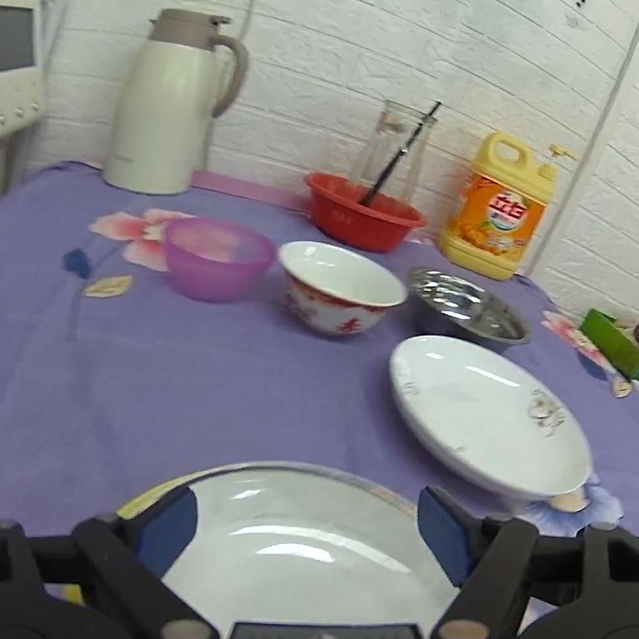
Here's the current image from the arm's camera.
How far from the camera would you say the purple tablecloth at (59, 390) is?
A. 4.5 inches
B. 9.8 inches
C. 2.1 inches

B

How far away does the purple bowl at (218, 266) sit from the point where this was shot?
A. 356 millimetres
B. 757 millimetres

A

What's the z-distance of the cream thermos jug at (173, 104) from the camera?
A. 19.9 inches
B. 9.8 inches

A

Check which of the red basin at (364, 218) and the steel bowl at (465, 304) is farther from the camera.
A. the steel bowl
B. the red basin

B

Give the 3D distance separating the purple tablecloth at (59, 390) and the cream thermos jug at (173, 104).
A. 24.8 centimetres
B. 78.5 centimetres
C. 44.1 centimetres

C

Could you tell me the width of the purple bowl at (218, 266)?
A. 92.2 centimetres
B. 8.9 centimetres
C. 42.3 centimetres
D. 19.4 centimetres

B

